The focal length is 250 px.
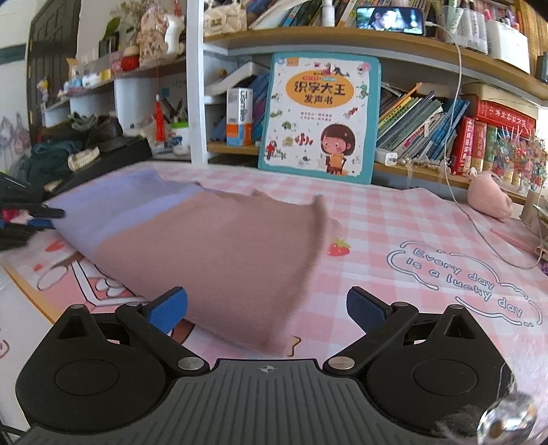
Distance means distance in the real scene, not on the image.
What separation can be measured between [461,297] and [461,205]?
0.31 meters

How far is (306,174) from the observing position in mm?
515

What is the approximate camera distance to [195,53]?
0.49 metres

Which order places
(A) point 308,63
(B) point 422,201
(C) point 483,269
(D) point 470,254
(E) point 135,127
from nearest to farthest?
1. (C) point 483,269
2. (D) point 470,254
3. (B) point 422,201
4. (A) point 308,63
5. (E) point 135,127

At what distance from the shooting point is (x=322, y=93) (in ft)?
1.55

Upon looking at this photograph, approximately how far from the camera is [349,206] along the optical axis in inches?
14.86

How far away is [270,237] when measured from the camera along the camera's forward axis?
0.832ft

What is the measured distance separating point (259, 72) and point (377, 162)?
1.177ft

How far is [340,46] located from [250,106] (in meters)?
0.27

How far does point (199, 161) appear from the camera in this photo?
0.62 m

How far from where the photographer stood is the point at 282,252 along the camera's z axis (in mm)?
233

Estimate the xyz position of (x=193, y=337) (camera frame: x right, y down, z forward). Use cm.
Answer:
(-5.1, 7.7, 16.4)

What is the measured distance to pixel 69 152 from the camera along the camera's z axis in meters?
0.55

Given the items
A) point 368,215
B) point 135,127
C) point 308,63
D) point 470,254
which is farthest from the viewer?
point 135,127

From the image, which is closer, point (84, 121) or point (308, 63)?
point (308, 63)

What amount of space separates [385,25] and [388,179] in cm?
33.5

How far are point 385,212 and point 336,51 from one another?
1.375 ft

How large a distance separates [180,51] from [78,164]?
1.338 ft

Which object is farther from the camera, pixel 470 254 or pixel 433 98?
pixel 433 98

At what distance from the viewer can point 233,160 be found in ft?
2.15

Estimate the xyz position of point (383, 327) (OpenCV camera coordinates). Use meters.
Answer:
(0.037, 0.031, 0.071)

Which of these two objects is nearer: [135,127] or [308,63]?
[308,63]

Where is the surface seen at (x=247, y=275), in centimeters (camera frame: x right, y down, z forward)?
(-1.6, 4.1, 21.9)
